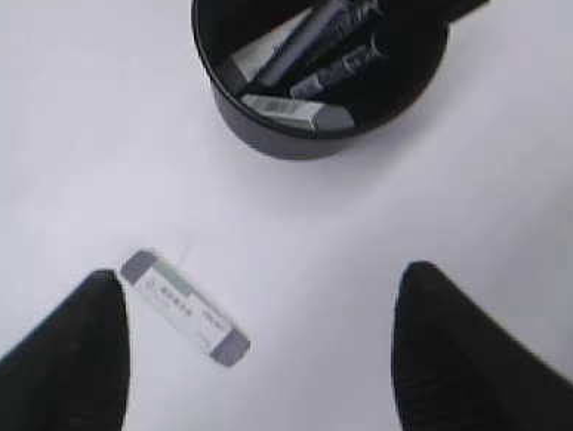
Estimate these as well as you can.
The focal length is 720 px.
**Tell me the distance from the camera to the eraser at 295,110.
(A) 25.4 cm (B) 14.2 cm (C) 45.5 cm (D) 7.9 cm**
(A) 25.4 cm

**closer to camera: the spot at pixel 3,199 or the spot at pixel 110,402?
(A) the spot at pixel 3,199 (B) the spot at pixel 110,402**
(B) the spot at pixel 110,402

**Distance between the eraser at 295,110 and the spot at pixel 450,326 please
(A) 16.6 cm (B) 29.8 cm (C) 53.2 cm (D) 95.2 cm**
(A) 16.6 cm

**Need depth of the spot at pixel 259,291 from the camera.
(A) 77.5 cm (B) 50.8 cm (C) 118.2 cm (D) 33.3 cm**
(D) 33.3 cm

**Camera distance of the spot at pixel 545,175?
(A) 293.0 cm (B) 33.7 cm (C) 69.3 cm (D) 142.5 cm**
(B) 33.7 cm

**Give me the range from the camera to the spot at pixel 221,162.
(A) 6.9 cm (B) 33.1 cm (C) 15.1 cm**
(B) 33.1 cm

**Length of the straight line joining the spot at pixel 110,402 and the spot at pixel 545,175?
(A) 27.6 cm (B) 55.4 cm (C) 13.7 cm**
(A) 27.6 cm

